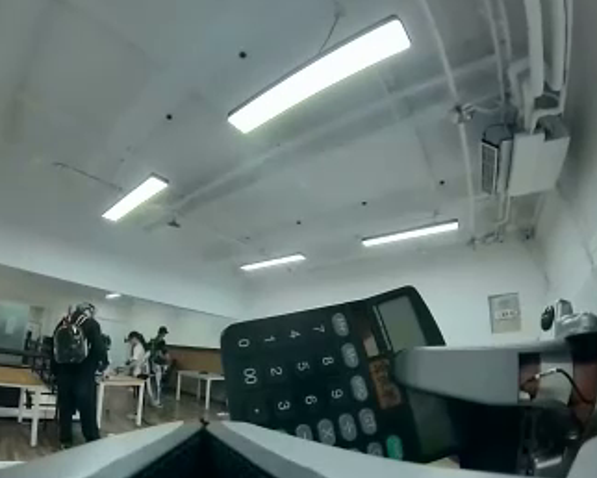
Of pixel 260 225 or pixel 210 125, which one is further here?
pixel 260 225

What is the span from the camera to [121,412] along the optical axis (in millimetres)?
3509

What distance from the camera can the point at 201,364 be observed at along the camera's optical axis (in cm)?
569.4

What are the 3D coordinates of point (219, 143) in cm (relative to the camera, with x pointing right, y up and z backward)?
(-85.2, 112.3, -310.5)

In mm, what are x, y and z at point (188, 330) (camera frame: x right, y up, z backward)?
(-2586, -2213, -6087)

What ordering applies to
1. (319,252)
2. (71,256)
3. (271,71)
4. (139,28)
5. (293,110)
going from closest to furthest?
1. (139,28)
2. (271,71)
3. (293,110)
4. (71,256)
5. (319,252)

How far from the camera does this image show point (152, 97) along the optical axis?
2410 mm

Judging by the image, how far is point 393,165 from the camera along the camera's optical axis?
3.406 meters

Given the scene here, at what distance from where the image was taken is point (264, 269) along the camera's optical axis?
592.5 cm

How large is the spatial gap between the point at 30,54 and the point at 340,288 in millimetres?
5478

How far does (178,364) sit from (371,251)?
16.564ft

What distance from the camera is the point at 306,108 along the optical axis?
9.097 feet

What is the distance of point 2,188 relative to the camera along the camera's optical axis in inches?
96.79

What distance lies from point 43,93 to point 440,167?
4.423 m

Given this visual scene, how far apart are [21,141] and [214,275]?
428.2cm

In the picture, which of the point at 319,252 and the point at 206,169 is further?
the point at 319,252

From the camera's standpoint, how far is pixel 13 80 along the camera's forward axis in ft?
5.553

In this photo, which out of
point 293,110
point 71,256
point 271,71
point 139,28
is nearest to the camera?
point 139,28

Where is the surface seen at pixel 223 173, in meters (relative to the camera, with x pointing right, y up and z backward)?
(-0.942, 0.884, -3.573)

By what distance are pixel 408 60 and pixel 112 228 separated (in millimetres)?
4487

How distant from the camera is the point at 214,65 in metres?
2.256

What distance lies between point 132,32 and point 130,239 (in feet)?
10.994

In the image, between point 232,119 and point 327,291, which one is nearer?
point 232,119
